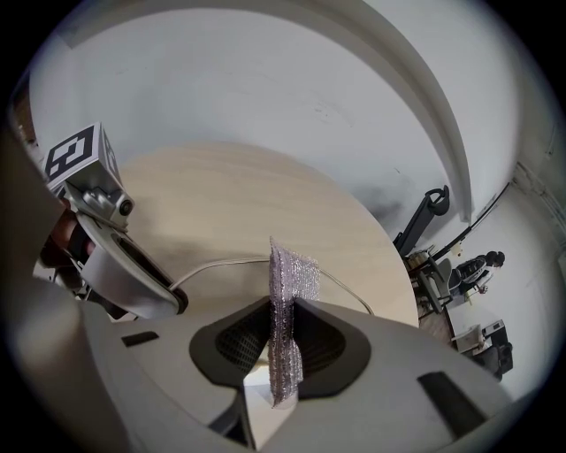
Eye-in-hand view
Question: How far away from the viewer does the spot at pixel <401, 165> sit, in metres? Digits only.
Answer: 0.696

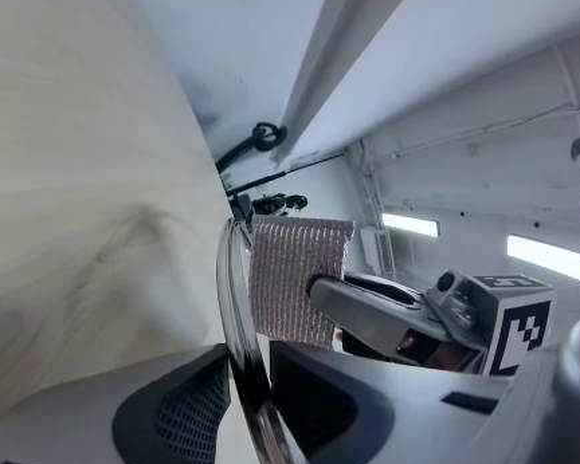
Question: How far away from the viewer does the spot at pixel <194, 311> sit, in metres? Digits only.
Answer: 0.172

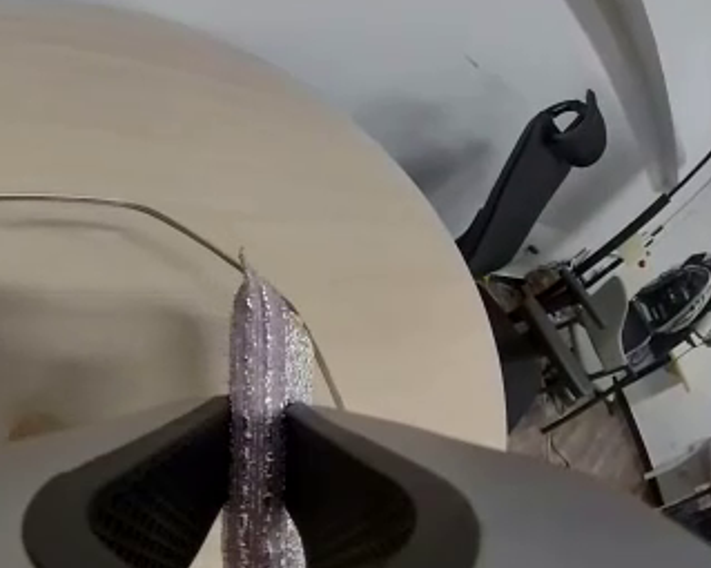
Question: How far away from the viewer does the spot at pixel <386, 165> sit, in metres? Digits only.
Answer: 0.609

